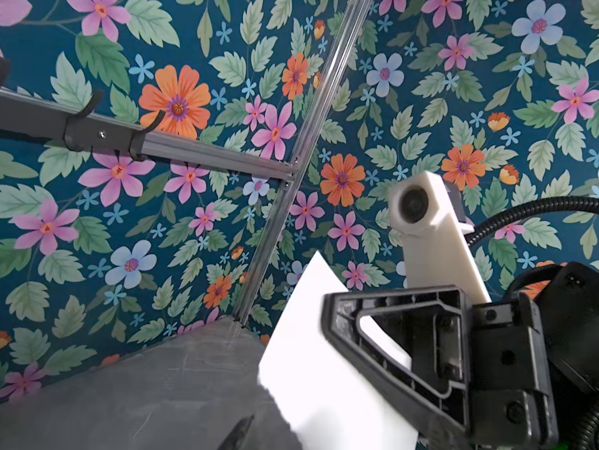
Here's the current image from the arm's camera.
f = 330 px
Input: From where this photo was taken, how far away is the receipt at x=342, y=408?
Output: 12.5 cm
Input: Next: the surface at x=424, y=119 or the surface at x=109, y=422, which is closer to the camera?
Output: The surface at x=109, y=422
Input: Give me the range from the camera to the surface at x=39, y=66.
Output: 40.8 cm
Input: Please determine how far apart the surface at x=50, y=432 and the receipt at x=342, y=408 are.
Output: 57.4 cm
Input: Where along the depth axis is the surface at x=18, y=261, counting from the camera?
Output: 48.9 cm
